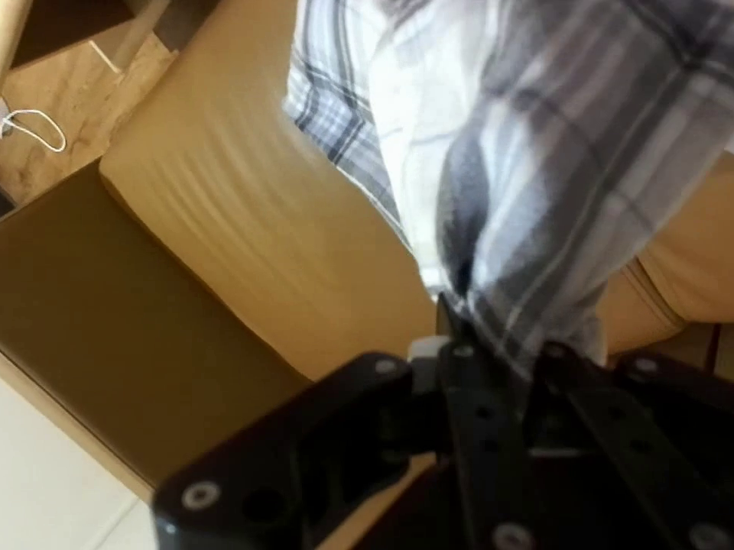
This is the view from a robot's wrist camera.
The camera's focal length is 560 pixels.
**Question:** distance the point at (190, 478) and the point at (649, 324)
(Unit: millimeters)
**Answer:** Around 534 mm

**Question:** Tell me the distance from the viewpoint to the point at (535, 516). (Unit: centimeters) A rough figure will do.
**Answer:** Around 7 cm

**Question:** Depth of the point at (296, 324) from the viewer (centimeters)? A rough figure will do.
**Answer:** Around 82 cm

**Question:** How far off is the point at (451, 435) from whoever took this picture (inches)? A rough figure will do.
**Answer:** Around 4 in

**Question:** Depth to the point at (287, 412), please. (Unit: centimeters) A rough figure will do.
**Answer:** Around 11 cm

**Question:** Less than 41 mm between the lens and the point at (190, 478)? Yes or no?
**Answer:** No

